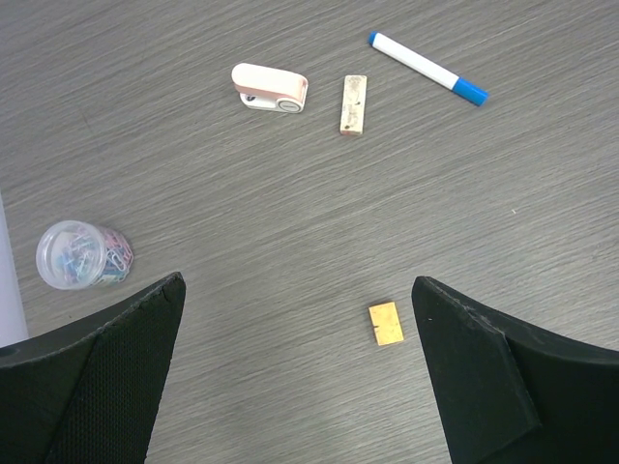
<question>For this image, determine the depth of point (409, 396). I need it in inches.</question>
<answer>12 in.</answer>
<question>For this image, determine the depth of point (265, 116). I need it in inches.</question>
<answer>14 in.</answer>
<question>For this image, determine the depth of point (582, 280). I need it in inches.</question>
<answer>12 in.</answer>
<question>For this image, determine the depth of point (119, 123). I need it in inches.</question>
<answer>15 in.</answer>
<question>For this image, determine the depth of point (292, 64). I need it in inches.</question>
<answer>15 in.</answer>
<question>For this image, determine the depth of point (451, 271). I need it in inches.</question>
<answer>13 in.</answer>
